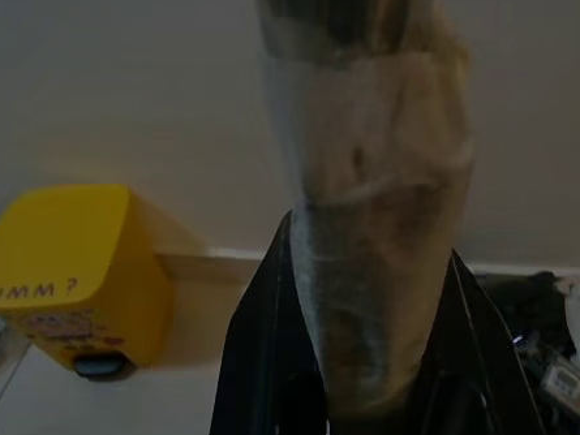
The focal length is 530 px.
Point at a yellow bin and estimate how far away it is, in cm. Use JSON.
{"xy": [68, 270], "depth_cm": 82.1}
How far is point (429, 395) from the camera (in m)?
0.07
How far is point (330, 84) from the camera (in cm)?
5.9
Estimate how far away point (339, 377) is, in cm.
6.4
